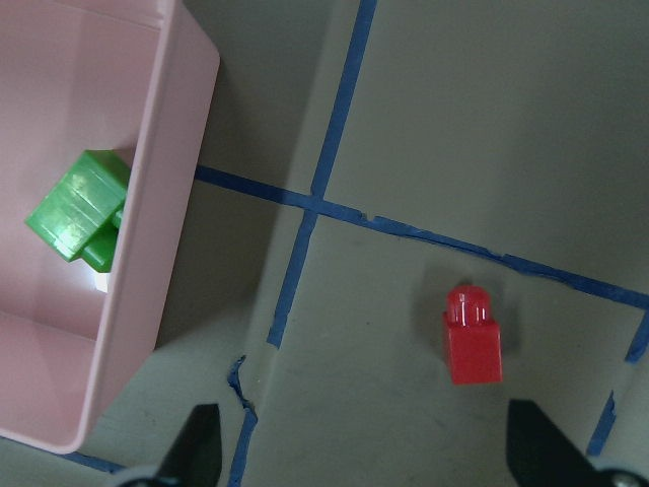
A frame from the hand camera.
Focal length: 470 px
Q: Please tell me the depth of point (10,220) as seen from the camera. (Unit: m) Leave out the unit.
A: 0.305
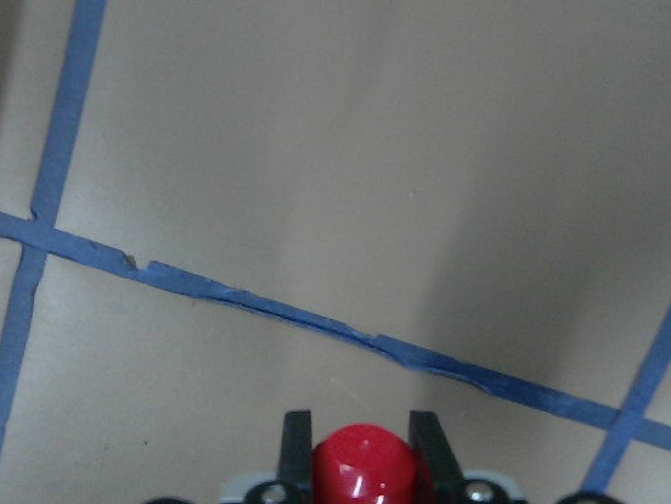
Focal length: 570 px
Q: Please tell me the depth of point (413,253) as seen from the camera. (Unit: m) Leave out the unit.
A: 0.213
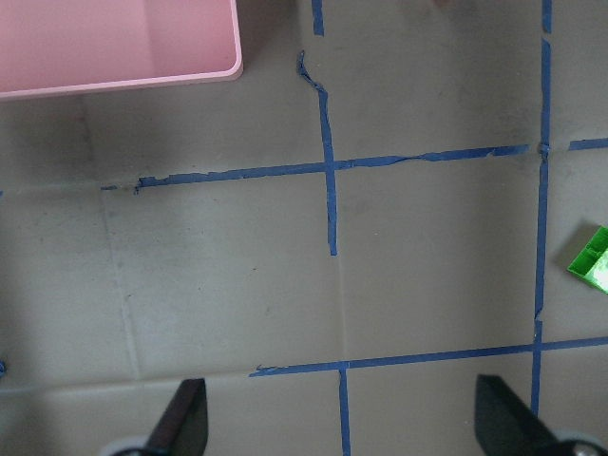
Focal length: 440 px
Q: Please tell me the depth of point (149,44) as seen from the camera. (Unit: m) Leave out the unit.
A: 0.451
